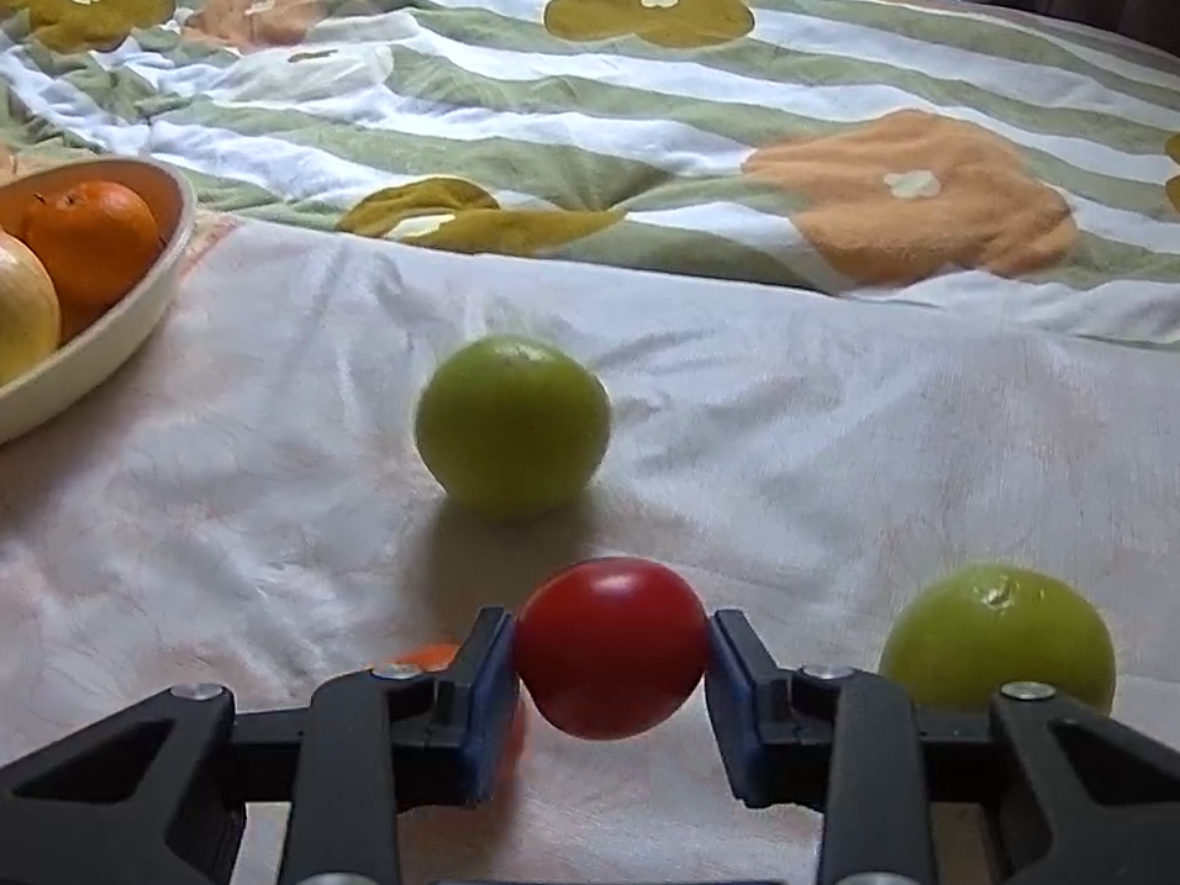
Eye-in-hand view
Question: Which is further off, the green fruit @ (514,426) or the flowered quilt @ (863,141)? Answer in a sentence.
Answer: Between the green fruit @ (514,426) and the flowered quilt @ (863,141), the object deeper in the scene is the flowered quilt.

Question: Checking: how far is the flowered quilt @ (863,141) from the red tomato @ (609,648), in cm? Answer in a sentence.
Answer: In the real scene, the flowered quilt @ (863,141) and the red tomato @ (609,648) are separated by 76.1 cm, point to point.

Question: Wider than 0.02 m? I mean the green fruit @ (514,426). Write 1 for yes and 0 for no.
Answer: 1

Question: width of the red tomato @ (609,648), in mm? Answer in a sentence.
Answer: The red tomato @ (609,648) is approximately 29 mm in width.

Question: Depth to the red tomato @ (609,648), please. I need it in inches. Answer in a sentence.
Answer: The red tomato @ (609,648) has a depth from the camera of 5.2 in.

